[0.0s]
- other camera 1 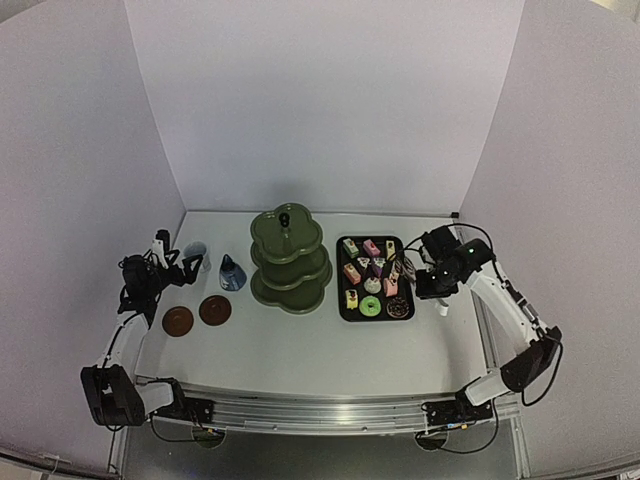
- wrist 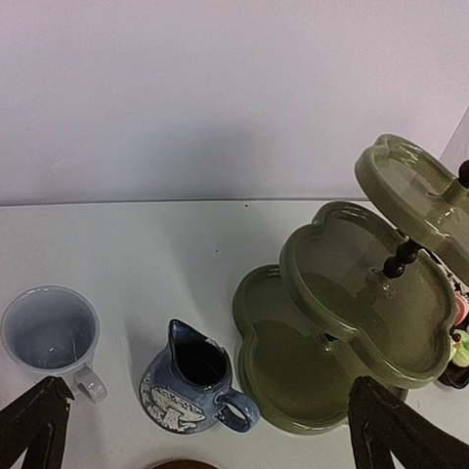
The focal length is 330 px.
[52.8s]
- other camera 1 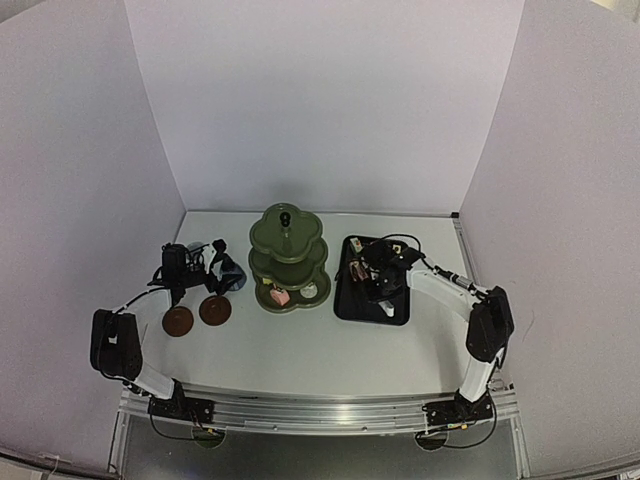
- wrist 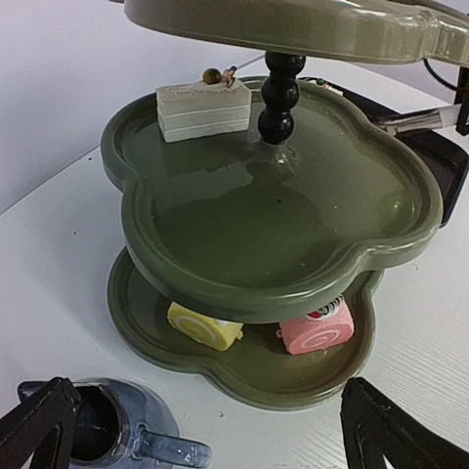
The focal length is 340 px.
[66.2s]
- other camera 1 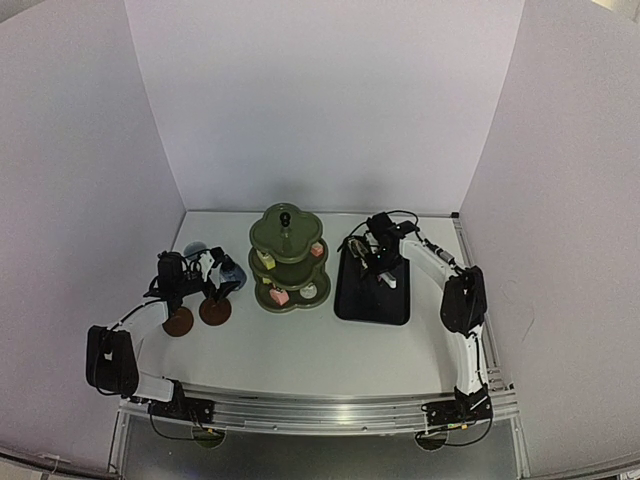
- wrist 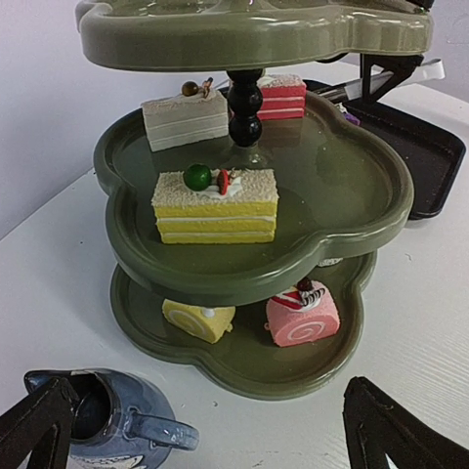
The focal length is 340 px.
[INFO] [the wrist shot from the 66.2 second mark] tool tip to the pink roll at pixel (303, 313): 169 mm
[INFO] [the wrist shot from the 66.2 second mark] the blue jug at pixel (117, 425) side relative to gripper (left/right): Left
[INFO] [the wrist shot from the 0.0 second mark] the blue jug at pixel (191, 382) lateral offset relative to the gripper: 16 mm to the left
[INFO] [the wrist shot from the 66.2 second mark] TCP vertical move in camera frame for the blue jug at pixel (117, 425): Down
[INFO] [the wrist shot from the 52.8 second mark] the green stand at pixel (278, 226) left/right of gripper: Right
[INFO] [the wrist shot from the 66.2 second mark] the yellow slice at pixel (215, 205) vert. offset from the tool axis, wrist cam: 25 mm up
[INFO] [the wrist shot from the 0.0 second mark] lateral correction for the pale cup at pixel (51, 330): 155 mm to the left
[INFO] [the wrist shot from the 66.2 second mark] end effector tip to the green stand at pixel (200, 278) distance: 79 mm
